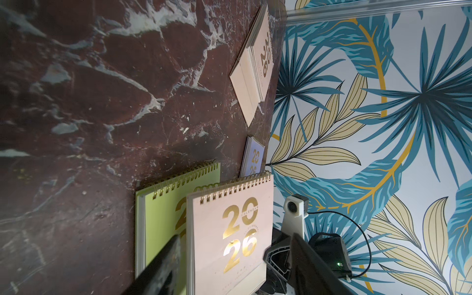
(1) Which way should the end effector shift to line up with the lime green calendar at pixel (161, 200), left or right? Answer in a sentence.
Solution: The answer is left.
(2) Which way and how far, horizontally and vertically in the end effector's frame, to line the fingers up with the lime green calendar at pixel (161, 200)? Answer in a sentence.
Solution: It's 8.1cm to the left and 4.2cm down in the gripper's frame.
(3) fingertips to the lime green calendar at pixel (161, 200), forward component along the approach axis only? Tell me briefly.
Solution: Around 7.4cm to go.
